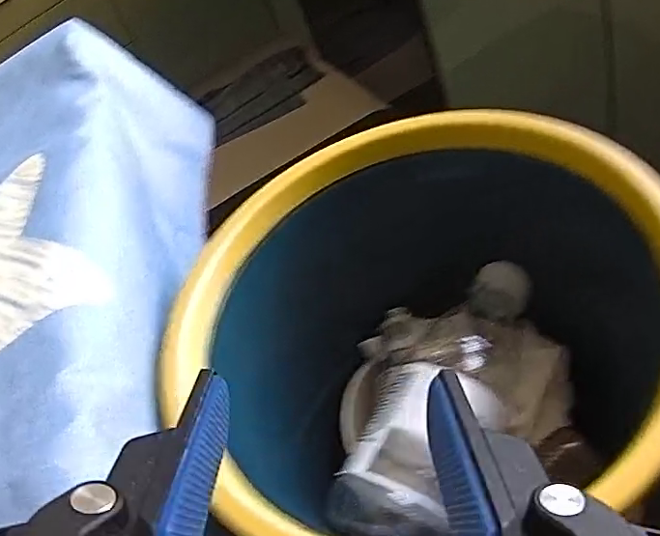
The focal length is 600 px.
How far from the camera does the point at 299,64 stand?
171.7 cm

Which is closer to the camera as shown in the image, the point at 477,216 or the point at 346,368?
the point at 477,216

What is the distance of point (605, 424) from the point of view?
0.288 m

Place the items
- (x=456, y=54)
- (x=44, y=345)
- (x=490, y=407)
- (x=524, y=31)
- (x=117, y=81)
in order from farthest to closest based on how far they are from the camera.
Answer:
(x=456, y=54) > (x=524, y=31) > (x=117, y=81) > (x=490, y=407) > (x=44, y=345)

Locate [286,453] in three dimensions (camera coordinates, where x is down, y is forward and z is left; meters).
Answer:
(0.105, 0.327, 0.024)

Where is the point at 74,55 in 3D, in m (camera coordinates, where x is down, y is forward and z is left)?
(-0.161, 0.404, 0.195)

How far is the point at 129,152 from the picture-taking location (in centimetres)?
36.5

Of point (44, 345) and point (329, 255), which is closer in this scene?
point (44, 345)

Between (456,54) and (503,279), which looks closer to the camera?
(503,279)

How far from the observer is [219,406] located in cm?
11.8

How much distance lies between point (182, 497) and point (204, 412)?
24 mm

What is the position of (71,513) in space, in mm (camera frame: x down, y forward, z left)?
(35, 73, 36)

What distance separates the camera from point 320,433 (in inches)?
14.66

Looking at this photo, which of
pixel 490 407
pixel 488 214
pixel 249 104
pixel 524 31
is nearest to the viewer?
pixel 490 407

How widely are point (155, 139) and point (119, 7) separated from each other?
1.288 m

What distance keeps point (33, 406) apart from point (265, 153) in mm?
1338

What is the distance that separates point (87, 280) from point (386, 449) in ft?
0.529

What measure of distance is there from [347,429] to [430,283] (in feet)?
0.347

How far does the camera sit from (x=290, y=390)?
35.3 cm

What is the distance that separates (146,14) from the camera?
59.42 inches

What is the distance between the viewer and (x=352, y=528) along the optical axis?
27.6cm

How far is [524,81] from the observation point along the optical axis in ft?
2.526

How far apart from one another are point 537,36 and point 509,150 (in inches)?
18.83
